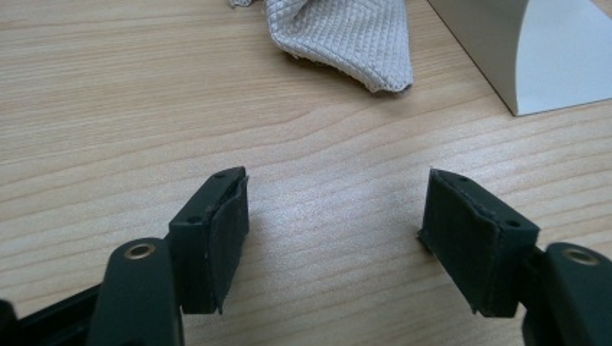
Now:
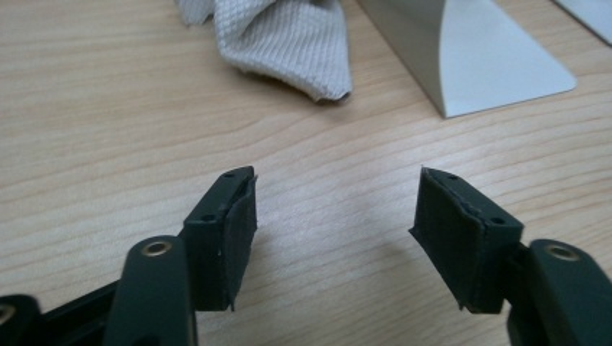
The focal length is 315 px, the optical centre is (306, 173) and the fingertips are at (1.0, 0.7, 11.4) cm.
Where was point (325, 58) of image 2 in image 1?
[385, 45]
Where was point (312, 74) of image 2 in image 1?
[371, 63]
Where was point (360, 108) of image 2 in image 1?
[420, 102]
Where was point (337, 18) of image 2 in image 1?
[396, 1]
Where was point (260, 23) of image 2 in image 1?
[313, 5]
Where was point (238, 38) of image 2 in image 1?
[291, 21]
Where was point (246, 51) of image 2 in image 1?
[298, 35]
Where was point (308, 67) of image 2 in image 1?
[367, 54]
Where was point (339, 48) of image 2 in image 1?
[400, 34]
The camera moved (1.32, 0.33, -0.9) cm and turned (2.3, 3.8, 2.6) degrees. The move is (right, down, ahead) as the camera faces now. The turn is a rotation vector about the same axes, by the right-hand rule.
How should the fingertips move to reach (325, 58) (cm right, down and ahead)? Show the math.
Match in image 1: (385, 45)
Lens distortion: small
Corrected for the turn = (385, 45) rotated by (-2.3, -3.8, -2.6) degrees = (357, 58)
Disparity in x = 357 - 325 = 32 px
Pixels from centre = 357 - 306 = 51 px
Depth = (focal length × move right - pixels from centre × move ahead) / disparity = (315 × 1.32 - 51 × (-0.9)) / 32 = (415.8 - (-45.9)) / 32 = 461.7 / 32 = 14.4 cm
Right of the camera = (x - centre x) × depth / focal length = (325 - 306) × 14.4 / 315 = 0.9 cm
Down from the camera = (y - centre y) × depth / focal length = (58 - 173) × 14.4 / 315 = -5.3 cm
From the fingertips = (right, down, depth) - fingertips = (0.9, -5.3, 14.4) - (1.0, 0.7, 11.4) = (-0.1, -6.0, 3.0) cm
Between the fingers? no
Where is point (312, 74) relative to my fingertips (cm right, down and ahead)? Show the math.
Match in image 1: (371, 63)
Lens distortion: small
Corrected for the turn = (371, 63) rotated by (-2.3, -3.8, -2.6) degrees = (344, 76)
Disparity in x = 344 - 312 = 32 px
Pixels from centre = 344 - 306 = 38 px
Depth = (focal length × move right - pixels from centre × move ahead) / disparity = (315 × 1.32 - 38 × (-0.9)) / 32 = (415.8 - (-34.2)) / 32 = 450 / 32 = 14.1 cm
Right of the camera = (x - centre x) × depth / focal length = (312 - 306) × 14.1 / 315 = 0.3 cm
Down from the camera = (y - centre y) × depth / focal length = (74 - 173) × 14.1 / 315 = -4.4 cm
From the fingertips = (right, down, depth) - fingertips = (0.3, -4.4, 14.1) - (1.0, 0.7, 11.4) = (-0.7, -5.1, 2.7) cm
Between the fingers? no
